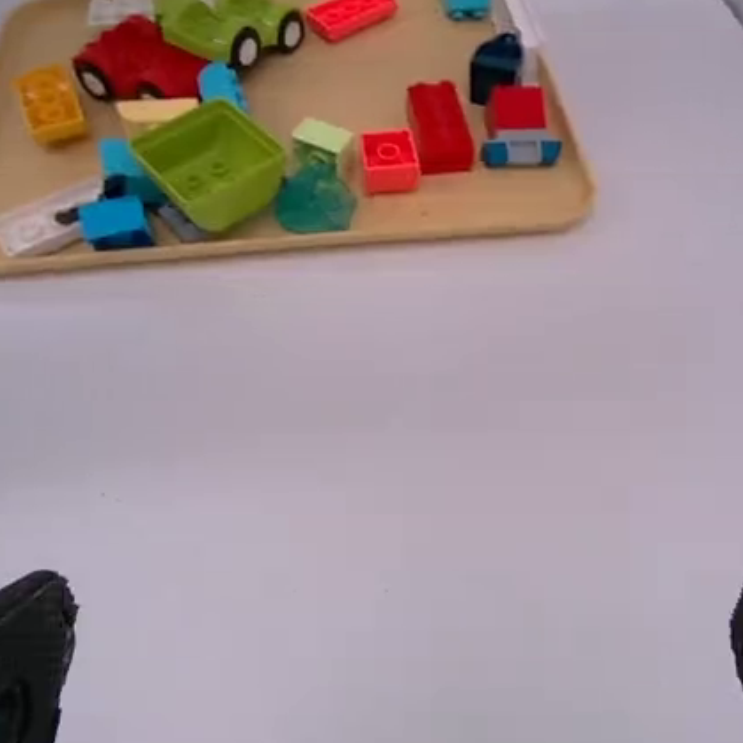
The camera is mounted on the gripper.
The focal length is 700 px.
Measured from the fingertips in the gripper frame, the tan tray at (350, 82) lies 4.1 cm to the left, 3.1 cm up and 44.4 cm forward.
The side offset from the fingertips to the yellow block at (50, 103) works out to 22.2 cm to the left.
